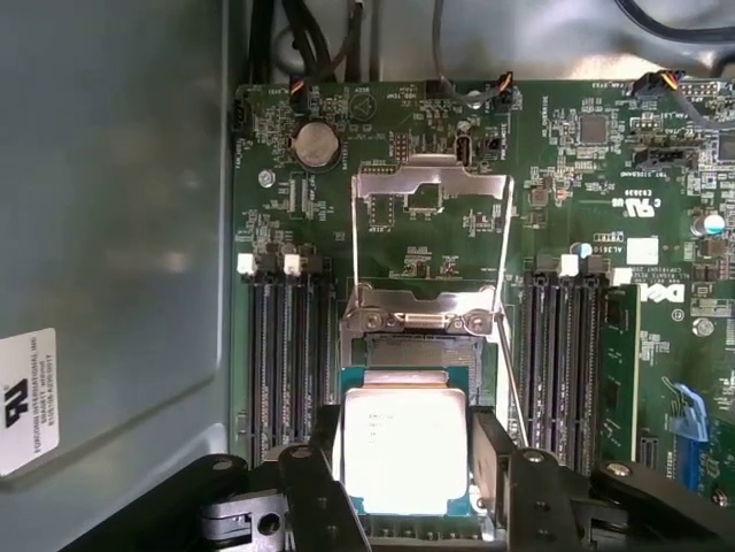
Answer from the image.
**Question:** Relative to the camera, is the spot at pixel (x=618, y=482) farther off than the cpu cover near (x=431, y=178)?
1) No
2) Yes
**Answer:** 1

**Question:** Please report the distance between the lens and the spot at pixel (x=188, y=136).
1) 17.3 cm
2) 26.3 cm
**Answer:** 1

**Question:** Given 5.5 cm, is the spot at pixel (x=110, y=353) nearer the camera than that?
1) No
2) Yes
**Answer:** 1

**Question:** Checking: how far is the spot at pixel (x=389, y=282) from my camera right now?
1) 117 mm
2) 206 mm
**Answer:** 2

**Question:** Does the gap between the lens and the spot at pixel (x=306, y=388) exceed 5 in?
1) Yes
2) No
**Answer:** 1

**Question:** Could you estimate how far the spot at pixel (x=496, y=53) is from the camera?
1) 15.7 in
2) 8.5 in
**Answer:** 2

